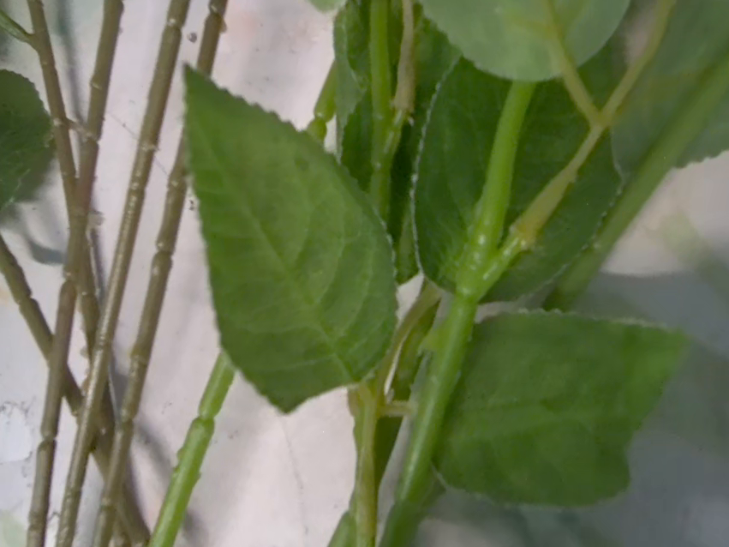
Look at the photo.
Estimate, in the real 3D scene, the distance from the surface at column 98, row 116 to the surface at column 168, row 333. Use a full sentence.
As the crow flies, the surface at column 98, row 116 to the surface at column 168, row 333 is 2.7 in.
Checking: how far is the surface at column 123, row 441 from the surface at column 39, row 68? Use a full sentence.
The 3D distance between the surface at column 123, row 441 and the surface at column 39, row 68 comes to 4.6 in.
From this vantage point, how far off is the surface at column 265, row 286? Use a full sentence.
In camera coordinates, the surface at column 265, row 286 has a depth of 3.4 in.
How far is the surface at column 695, row 136 to the surface at column 703, row 165? Use a full sentence.
Measured in 3D, the distance from the surface at column 695, row 136 to the surface at column 703, row 165 is 0.3 in.
what is distance of the surface at column 39, row 68 to the camera
Use a full sentence.
The distance between the lens and the surface at column 39, row 68 is 7.7 in.
Depth estimate for the surface at column 168, row 333, please. Use a full sentence.
Measured from the camera, the surface at column 168, row 333 is 6.3 in away.
